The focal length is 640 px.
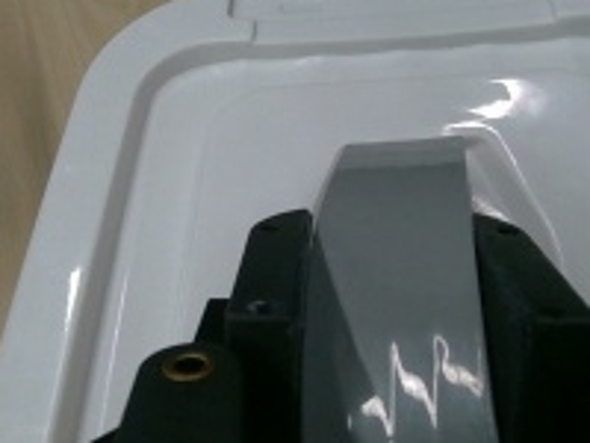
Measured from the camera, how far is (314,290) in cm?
9.0

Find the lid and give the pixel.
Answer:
(166,158)

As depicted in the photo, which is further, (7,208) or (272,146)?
(7,208)

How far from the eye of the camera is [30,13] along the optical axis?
40.0cm

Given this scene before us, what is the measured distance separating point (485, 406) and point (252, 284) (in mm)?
33

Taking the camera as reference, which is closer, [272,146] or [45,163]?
[272,146]

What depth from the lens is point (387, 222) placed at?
0.313ft

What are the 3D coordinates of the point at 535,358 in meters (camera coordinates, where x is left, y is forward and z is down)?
(-0.027, 0.072, 0.016)

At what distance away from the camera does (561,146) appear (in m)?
0.162

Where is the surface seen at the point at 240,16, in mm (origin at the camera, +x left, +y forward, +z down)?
(15, 178, -57)

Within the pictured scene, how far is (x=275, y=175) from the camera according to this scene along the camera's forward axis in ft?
0.535

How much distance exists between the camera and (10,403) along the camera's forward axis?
10.7 cm

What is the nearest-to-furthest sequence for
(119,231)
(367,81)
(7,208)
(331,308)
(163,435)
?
(163,435) → (331,308) → (119,231) → (367,81) → (7,208)

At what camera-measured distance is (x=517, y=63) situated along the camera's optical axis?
0.559 feet

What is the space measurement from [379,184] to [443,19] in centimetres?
8.7

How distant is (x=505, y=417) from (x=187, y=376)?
0.039 metres

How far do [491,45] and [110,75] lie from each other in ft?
0.335

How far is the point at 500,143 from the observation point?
0.533 ft
